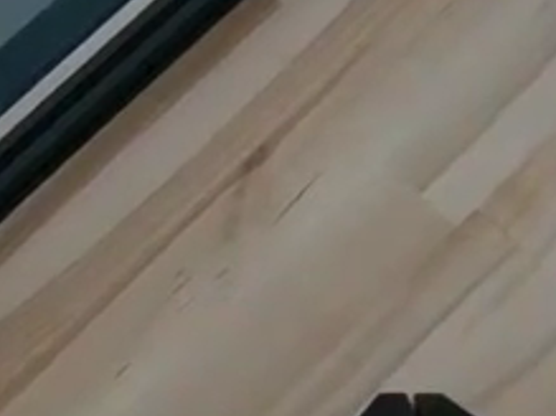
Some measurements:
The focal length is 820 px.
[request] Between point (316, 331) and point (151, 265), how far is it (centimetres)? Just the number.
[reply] 8.2
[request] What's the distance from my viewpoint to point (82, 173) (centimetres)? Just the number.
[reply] 40.1
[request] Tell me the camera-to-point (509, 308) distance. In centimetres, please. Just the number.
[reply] 35.0
